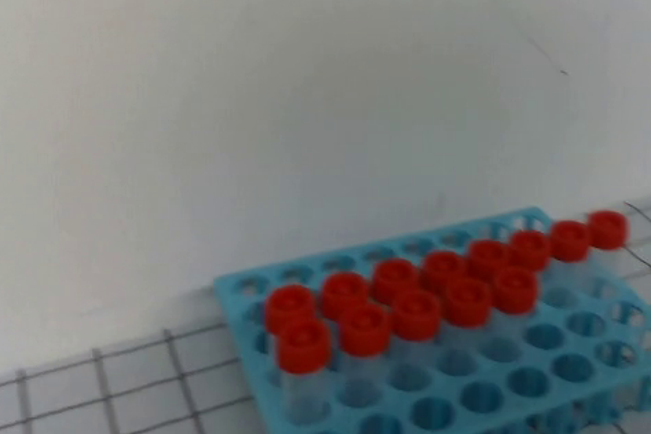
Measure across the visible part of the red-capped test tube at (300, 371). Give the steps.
Real size ≈ 2.5 cm
Edges: (281, 371), (326, 371)
Size in pixels = 326 - 281 = 45 px
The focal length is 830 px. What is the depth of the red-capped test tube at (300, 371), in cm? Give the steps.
Distance from the camera = focal length × real size / size in pixels = 830 × 2.5 / 45 = 46.1 cm
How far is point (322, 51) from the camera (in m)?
0.580
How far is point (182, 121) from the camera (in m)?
0.556
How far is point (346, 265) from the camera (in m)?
0.623
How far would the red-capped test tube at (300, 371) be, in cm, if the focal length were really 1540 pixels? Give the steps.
Distance from the camera = focal length × real size / size in pixels = 1540 × 2.5 / 45 = 85.6 cm
